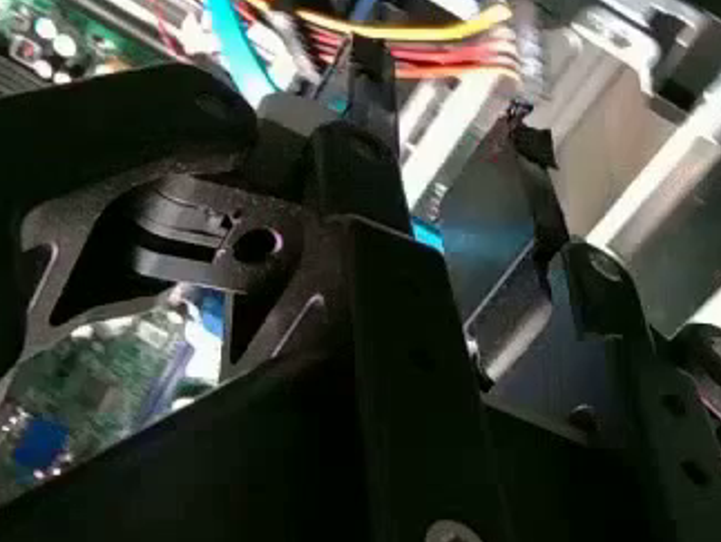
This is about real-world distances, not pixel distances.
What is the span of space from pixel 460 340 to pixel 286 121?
0.149 ft

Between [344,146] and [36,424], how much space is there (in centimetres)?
41.7

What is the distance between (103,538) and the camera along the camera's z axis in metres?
0.063

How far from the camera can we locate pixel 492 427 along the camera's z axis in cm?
8.7

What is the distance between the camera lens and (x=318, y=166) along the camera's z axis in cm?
10.9

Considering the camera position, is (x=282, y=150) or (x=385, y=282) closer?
(x=385, y=282)

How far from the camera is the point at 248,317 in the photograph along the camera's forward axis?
0.112 m

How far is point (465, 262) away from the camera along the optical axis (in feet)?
0.466

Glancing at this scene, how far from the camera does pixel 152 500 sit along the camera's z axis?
0.219 feet

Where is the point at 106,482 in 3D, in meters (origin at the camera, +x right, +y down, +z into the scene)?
(-0.019, 0.015, 0.067)

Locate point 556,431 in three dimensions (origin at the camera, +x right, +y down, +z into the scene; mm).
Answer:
(20, 16, 92)

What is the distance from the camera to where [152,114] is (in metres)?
0.099

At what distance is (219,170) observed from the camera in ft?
0.342

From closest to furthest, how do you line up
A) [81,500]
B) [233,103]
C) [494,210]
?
[81,500] → [233,103] → [494,210]

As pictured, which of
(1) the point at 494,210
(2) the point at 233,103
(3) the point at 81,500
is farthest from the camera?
(1) the point at 494,210

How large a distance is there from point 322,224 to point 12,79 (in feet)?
1.047

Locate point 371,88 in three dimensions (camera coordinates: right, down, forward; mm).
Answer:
(2, -29, 138)

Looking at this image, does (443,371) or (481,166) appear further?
(481,166)

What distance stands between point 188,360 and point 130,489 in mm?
391

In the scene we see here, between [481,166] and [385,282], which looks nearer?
[385,282]

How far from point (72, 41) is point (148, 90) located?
288 millimetres

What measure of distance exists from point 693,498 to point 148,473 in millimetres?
49

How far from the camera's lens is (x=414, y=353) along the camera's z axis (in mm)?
83
